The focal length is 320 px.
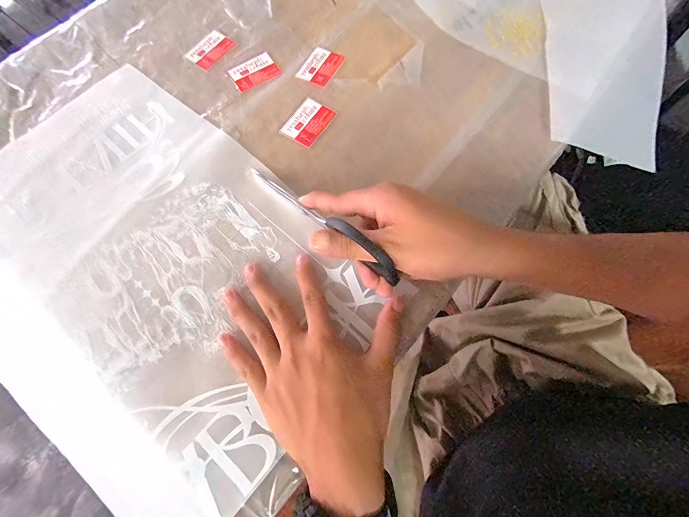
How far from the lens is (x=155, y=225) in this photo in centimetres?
30.0

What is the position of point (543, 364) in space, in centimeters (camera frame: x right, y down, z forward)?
(24.0, 12.8, 38.3)

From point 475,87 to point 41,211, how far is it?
45.7cm

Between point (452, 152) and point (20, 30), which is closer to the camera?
point (452, 152)

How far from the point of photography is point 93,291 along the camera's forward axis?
0.927 ft

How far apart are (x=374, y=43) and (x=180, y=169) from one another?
0.262 m

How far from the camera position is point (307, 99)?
0.345m

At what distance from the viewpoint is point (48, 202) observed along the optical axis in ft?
1.009

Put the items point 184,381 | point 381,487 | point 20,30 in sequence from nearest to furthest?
point 381,487
point 184,381
point 20,30

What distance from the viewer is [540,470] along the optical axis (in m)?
0.368

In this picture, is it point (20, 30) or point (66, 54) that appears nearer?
point (66, 54)

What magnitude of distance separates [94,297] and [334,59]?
346mm

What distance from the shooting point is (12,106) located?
353 mm

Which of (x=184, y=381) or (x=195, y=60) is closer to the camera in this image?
(x=184, y=381)

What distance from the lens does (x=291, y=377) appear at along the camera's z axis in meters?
0.232

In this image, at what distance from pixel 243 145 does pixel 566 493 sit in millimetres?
510

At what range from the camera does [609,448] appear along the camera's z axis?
13.52 inches

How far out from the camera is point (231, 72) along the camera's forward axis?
1.190ft

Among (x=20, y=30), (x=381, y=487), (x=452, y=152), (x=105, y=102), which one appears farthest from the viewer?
(x=20, y=30)

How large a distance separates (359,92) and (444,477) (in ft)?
1.523

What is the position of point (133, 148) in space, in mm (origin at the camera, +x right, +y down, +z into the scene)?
(-221, -115, 331)

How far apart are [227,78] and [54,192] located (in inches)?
8.36

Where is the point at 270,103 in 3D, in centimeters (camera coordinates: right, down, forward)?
(-8.1, -16.9, 34.7)
